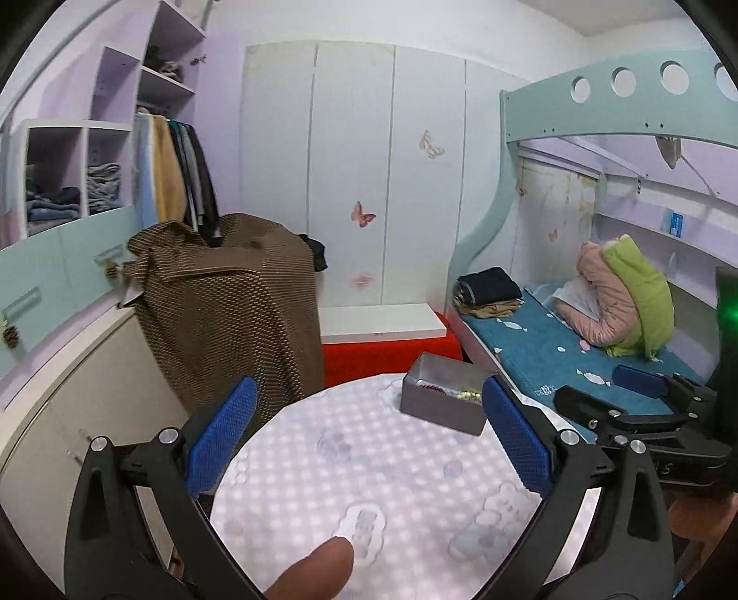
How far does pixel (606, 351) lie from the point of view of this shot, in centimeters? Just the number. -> 100.5
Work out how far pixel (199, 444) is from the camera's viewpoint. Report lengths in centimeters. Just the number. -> 6.6
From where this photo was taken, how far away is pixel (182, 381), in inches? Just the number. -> 31.1
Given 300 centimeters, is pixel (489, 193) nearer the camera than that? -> Yes
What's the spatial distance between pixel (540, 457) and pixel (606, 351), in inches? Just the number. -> 57.9
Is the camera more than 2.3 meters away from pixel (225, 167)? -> No
